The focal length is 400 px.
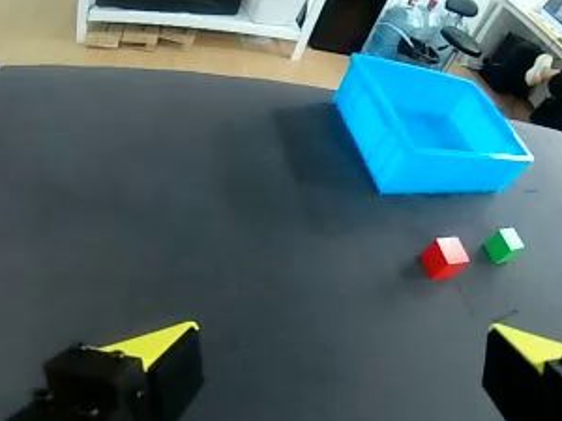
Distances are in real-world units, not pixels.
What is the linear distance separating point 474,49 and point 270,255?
2.370 metres

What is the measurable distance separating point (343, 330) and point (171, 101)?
285 millimetres

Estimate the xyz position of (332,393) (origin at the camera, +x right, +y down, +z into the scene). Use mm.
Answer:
(33, 132, 260)

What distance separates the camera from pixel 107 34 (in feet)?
5.097

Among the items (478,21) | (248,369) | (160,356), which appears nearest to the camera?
(160,356)

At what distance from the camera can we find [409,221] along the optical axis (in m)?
0.393

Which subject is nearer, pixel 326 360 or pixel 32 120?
pixel 326 360

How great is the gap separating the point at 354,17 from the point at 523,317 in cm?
202.6

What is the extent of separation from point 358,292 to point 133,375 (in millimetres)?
266

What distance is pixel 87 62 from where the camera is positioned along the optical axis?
1.458 meters

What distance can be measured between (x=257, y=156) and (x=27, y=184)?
0.730ft

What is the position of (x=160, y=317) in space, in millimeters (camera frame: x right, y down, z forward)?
(-86, 75, 262)

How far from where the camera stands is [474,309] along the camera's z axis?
341 mm

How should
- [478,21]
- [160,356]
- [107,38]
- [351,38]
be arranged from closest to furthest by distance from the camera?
1. [160,356]
2. [107,38]
3. [351,38]
4. [478,21]

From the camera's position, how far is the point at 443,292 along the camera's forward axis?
345mm

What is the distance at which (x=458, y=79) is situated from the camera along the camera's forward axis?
0.503m

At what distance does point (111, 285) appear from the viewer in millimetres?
264

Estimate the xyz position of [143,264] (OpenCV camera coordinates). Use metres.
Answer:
(-0.104, 0.041, 0.283)

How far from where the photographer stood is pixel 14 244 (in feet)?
0.819

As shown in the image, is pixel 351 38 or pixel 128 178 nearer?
pixel 128 178

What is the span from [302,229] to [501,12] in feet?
9.766

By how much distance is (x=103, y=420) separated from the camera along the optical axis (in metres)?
0.063
